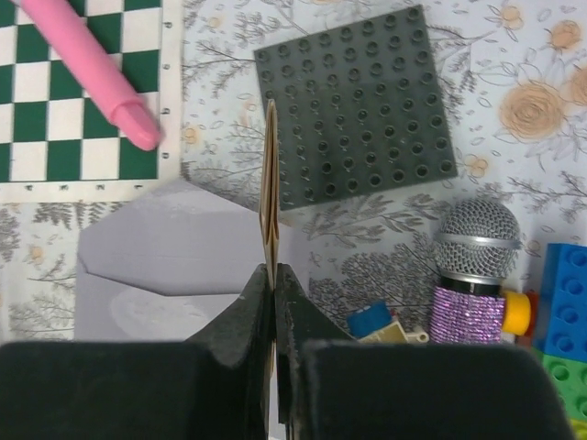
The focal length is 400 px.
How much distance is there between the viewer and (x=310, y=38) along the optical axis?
30.2cm

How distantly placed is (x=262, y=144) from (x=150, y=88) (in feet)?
0.363

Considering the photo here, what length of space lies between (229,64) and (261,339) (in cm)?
28.9

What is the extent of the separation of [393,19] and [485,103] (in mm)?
90

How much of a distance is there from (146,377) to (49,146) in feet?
1.264

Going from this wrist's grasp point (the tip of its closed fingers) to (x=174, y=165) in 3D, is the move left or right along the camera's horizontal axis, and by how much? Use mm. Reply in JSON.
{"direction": "left", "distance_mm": 91}

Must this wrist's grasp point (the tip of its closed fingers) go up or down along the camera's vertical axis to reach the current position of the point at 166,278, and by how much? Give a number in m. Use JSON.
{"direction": "down", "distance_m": 0.023}

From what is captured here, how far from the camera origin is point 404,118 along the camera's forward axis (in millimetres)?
287

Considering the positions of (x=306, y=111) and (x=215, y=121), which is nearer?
(x=306, y=111)

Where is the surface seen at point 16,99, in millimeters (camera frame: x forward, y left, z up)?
(355, 258, 112)

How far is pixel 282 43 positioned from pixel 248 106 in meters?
0.055

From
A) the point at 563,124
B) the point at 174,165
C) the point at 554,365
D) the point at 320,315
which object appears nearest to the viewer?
the point at 320,315

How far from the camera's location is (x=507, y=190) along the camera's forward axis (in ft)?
0.920

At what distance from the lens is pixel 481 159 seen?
284 millimetres

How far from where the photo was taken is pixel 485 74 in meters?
0.287

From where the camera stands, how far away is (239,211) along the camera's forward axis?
0.268m

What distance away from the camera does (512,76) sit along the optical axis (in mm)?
284

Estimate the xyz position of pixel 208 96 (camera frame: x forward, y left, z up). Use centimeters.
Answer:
(32.2, 7.0, 10.1)

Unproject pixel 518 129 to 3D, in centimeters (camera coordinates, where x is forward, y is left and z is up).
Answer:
(28.1, -15.6, 6.3)

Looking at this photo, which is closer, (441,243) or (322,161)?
(441,243)

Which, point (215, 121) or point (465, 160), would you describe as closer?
point (465, 160)

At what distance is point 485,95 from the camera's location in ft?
0.938

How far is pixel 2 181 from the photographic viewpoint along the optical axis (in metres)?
0.353

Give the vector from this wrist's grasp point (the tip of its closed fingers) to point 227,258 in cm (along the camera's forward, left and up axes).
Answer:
(11.9, 3.7, -0.6)

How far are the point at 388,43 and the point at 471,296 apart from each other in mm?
185

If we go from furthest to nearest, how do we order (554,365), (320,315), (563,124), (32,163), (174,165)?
1. (32,163)
2. (174,165)
3. (563,124)
4. (554,365)
5. (320,315)

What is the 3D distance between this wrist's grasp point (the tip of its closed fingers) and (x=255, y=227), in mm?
114
